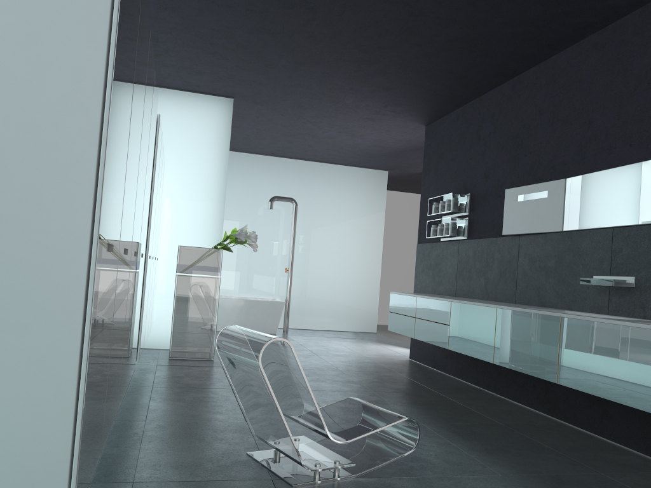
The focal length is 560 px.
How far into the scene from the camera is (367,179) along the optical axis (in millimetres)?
12986

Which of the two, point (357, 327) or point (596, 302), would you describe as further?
point (357, 327)

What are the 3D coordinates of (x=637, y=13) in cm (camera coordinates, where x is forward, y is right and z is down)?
(497, 275, -214)

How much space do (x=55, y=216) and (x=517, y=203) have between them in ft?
17.8

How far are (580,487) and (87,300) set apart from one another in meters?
3.31

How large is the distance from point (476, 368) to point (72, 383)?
5.99m

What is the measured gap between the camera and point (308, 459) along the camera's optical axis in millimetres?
3540

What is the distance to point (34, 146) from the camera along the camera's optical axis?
1.81 meters

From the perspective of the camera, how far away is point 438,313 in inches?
259

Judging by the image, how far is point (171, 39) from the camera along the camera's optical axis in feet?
21.0

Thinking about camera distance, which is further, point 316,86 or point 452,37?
point 316,86

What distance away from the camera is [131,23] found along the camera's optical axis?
2.25 metres

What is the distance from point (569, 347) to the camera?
437 cm

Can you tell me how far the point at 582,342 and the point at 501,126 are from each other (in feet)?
11.6

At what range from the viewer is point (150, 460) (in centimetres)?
354

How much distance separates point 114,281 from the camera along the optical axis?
8.02 ft

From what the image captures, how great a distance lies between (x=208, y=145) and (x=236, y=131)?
7.56ft

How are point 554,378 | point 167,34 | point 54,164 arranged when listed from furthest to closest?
point 167,34 → point 554,378 → point 54,164

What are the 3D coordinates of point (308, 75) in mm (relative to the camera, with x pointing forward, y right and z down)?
(7231, -224, -2323)

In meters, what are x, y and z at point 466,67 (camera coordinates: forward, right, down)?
(6.58, 1.65, -2.20)

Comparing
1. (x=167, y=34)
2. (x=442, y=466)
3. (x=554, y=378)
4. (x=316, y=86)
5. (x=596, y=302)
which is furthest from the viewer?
(x=316, y=86)

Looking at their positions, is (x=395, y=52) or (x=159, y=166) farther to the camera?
(x=395, y=52)

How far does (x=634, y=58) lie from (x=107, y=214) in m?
4.84
